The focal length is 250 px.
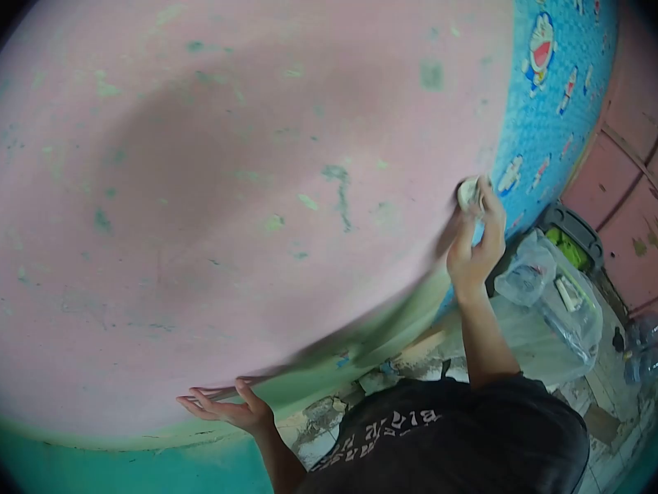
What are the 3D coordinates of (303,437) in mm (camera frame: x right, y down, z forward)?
(-162, 1182, 1249)

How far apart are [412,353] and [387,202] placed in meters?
1.41

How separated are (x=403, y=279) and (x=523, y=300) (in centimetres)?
35.7

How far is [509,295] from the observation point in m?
0.49

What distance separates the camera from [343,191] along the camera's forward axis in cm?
18.7

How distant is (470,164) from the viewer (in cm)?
24.8

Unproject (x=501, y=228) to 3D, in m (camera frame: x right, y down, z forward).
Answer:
(0.225, -0.026, 0.274)

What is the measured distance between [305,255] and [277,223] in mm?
53

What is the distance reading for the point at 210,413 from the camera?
325 mm

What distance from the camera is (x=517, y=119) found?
23.0 centimetres

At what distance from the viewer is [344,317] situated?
0.39 m

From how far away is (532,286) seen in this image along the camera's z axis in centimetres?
49.3

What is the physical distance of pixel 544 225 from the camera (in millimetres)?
886

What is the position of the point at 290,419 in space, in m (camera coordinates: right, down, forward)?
(-0.249, 1.090, 1.325)

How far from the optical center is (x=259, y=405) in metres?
0.36
